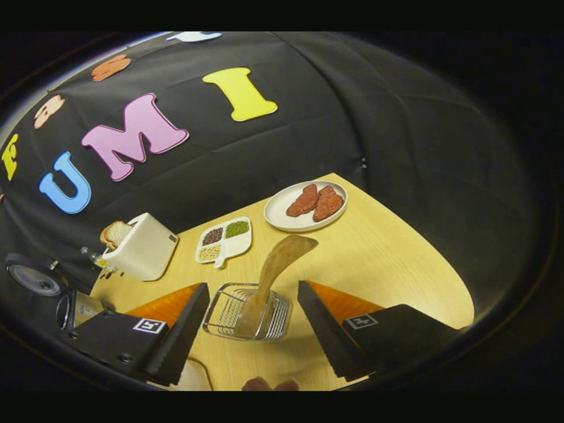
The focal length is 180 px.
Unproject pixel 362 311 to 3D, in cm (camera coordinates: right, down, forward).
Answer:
(5.6, 6.8, 8.6)

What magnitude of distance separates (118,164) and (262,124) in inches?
20.89

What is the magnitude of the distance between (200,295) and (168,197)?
0.567 m

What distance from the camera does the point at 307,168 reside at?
24.67 inches

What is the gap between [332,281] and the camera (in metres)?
0.238

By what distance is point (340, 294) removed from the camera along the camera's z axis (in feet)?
0.375

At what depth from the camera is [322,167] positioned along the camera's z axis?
2.099 feet

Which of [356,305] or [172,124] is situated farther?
[172,124]

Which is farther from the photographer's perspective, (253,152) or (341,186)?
(253,152)

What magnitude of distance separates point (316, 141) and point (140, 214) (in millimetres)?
745

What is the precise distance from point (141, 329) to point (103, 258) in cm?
48.2

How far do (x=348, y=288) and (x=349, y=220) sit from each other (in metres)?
0.159

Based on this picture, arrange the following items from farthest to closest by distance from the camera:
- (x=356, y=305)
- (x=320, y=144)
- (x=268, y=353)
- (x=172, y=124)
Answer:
(x=320, y=144)
(x=172, y=124)
(x=268, y=353)
(x=356, y=305)

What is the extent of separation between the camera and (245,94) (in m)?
0.413

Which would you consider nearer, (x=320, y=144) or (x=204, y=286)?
(x=204, y=286)

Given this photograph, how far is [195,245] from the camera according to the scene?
0.442m

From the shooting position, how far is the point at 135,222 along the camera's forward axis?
39.8 cm

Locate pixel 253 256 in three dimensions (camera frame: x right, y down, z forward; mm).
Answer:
(-55, 100, 339)

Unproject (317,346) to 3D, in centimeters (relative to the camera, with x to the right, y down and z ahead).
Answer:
(5.9, 19.1, 15.5)

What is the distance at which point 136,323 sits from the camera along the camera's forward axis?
46mm

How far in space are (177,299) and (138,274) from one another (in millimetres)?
415

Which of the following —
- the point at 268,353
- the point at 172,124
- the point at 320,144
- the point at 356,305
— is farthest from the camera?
the point at 320,144

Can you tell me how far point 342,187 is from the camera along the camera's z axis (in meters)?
0.399
